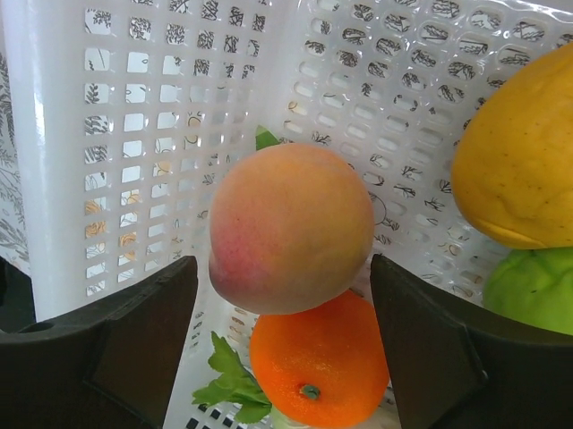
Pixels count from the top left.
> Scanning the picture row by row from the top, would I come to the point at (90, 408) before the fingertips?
No.
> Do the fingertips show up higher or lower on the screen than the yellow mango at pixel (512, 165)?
The fingertips are lower in the photo.
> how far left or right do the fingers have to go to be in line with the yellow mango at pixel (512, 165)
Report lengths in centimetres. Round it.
Maybe 7 centimetres to the right.
